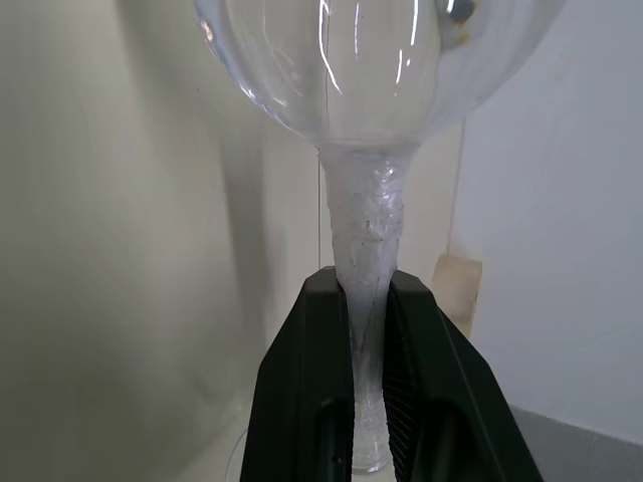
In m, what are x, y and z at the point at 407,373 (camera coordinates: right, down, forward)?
(0.015, 0.022, 0.065)

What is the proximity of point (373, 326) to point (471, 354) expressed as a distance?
1.9 cm

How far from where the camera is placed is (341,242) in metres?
0.077

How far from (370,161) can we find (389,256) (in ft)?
0.061

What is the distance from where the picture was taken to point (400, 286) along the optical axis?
0.256 ft

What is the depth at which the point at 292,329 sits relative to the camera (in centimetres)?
7.0

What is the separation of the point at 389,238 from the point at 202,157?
5.2cm

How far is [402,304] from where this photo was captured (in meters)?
0.074

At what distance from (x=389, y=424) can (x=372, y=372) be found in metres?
0.010

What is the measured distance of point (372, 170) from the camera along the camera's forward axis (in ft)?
0.240

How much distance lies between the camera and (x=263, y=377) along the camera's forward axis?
0.064m

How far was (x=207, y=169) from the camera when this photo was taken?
0.331 feet

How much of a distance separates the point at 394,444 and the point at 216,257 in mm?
64

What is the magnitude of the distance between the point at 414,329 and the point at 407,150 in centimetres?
3.3

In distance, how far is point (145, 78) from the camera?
0.274ft

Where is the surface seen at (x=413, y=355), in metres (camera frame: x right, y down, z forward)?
(0.015, 0.019, 0.064)

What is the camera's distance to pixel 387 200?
7.4 centimetres

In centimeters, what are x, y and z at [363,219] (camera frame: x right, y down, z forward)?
(0.8, -0.4, 7.4)
